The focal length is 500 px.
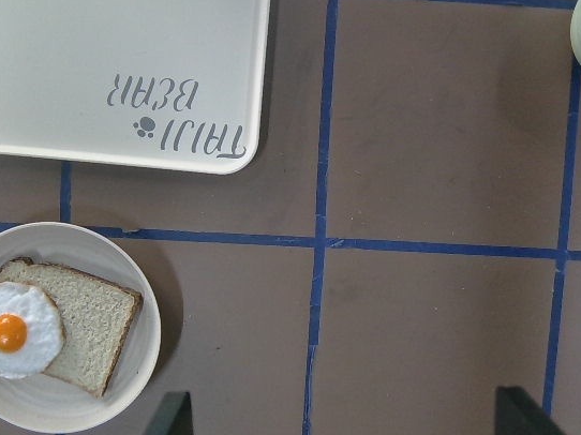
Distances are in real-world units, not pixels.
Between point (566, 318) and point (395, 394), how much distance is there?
0.609 feet

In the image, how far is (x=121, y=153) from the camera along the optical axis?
0.477m

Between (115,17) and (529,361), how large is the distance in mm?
519

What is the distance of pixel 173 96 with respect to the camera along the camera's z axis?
0.472 m

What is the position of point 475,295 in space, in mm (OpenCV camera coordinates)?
(181, 76, 480)

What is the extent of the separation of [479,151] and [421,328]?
181 mm

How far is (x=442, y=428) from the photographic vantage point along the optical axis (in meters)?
0.490

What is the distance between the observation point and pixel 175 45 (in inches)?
18.45

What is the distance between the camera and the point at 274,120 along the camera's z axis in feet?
1.549

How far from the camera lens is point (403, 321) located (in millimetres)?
483

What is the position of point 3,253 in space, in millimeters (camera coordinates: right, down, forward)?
(-269, 34, 473)

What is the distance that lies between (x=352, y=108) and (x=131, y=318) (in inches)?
11.30

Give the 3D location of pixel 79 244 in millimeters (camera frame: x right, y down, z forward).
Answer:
(-197, 26, 471)

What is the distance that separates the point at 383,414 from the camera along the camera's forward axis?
1.609ft

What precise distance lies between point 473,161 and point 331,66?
163mm

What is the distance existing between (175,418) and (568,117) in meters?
0.472

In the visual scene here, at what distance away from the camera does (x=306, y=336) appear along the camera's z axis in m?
0.486

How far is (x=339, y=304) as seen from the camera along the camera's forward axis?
19.03 inches
